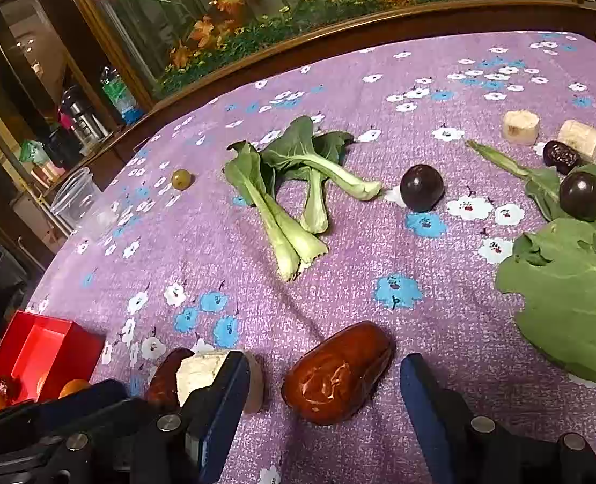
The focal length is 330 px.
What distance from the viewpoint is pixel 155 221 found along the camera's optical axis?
1.085 feet

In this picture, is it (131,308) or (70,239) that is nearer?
(131,308)

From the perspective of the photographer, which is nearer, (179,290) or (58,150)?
(179,290)

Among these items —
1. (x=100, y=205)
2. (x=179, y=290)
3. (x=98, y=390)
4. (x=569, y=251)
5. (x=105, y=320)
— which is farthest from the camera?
(x=100, y=205)

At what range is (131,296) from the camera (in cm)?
25.4

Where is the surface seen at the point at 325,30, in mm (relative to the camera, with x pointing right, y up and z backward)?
(80, 736, -967)

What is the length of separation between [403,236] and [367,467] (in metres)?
0.118

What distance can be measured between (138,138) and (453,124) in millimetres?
1452

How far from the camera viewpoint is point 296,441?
0.119 metres

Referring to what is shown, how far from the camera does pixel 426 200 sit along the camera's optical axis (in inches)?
6.90

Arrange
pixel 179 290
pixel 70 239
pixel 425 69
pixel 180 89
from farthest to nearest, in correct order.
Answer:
pixel 180 89
pixel 70 239
pixel 425 69
pixel 179 290

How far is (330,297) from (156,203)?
282 millimetres

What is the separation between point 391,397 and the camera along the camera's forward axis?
0.381ft

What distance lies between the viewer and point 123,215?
400mm

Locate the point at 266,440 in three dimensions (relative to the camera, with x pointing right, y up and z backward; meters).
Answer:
(-0.015, -0.086, -0.124)

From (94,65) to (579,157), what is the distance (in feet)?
5.850

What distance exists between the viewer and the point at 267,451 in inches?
4.74

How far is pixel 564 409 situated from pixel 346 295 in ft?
0.378

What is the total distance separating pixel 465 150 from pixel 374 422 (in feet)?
0.621

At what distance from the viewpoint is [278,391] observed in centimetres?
13.9

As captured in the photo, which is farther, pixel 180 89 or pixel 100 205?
pixel 180 89

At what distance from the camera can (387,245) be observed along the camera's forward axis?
173mm

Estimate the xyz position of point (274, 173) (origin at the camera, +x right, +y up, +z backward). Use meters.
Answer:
(-0.019, 0.054, -0.257)
